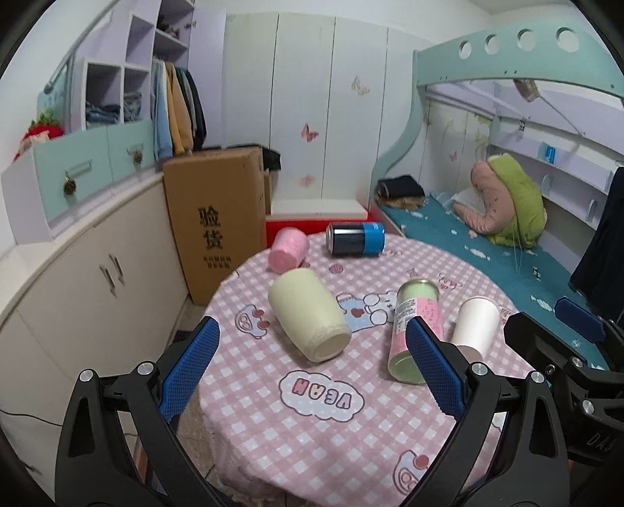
| more distant: the small pink cup located at (288, 249) or the bunk bed located at (468, 235) | the bunk bed |
| the pink checked cloth located at (319, 437) depth from viewpoint | 18.6 centimetres |
| the cream cup located at (307, 319) depth (from camera) | 25.6 centimetres |
| nearer item, the dark blue can located at (354, 238) vs the white paper cup located at (474, 325) | the white paper cup |
| the cardboard box located at (217, 218) camera depth | 102.8 centimetres |
| dist the dark blue can located at (354, 238) to the small pink cup located at (288, 249) | 13.2 centimetres |
